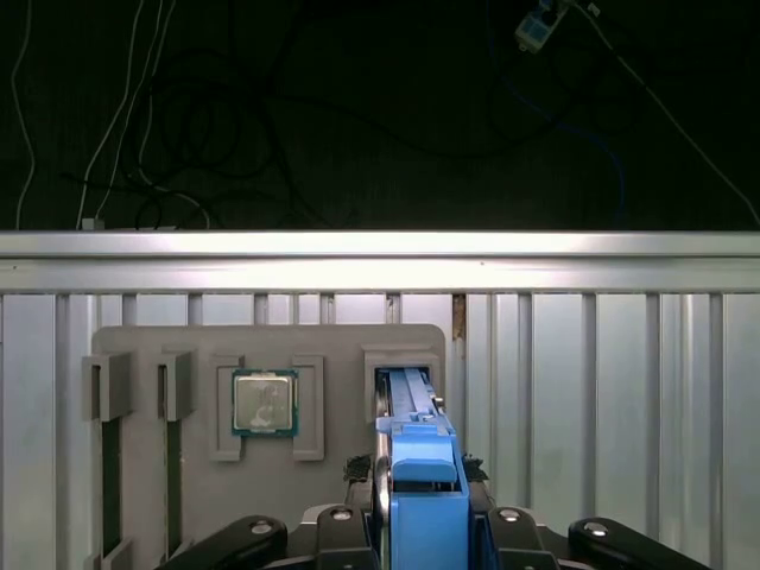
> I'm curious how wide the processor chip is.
About 3.6 cm.
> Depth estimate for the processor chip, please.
About 26.4 cm.
